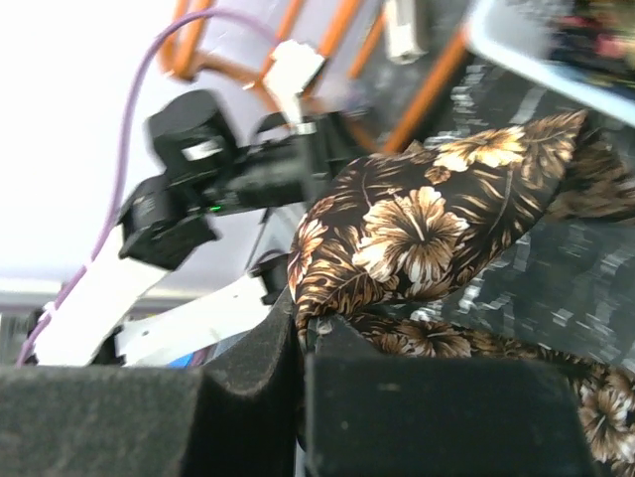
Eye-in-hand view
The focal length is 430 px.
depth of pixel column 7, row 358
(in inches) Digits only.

32.3

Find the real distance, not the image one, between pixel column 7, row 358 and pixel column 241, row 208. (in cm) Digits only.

69.8

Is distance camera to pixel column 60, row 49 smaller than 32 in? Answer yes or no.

yes

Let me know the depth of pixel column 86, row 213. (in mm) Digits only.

722

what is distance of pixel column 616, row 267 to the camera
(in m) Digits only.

0.369

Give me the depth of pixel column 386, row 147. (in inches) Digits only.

23.3

